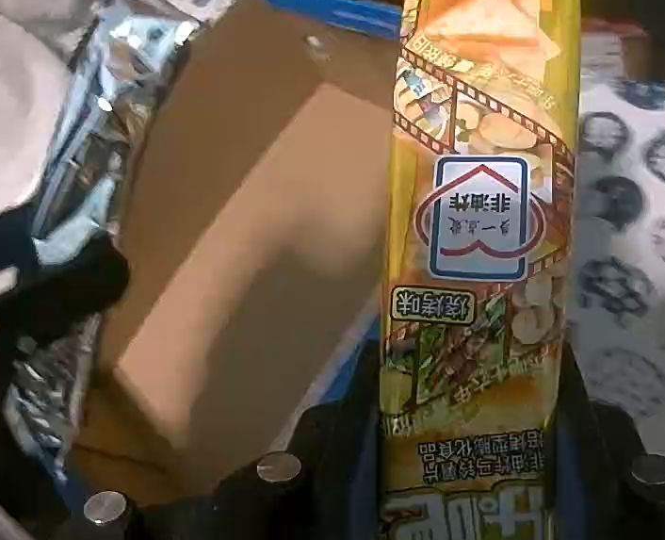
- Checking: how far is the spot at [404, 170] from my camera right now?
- 10.6 centimeters
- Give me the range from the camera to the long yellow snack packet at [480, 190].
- 10.1 centimeters
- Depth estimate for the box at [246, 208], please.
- 42.3 centimeters
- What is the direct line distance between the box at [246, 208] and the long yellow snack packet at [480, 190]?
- 33.5 centimeters
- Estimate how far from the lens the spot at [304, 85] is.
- 42.8 centimeters
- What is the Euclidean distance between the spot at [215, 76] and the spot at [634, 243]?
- 28.7 centimeters
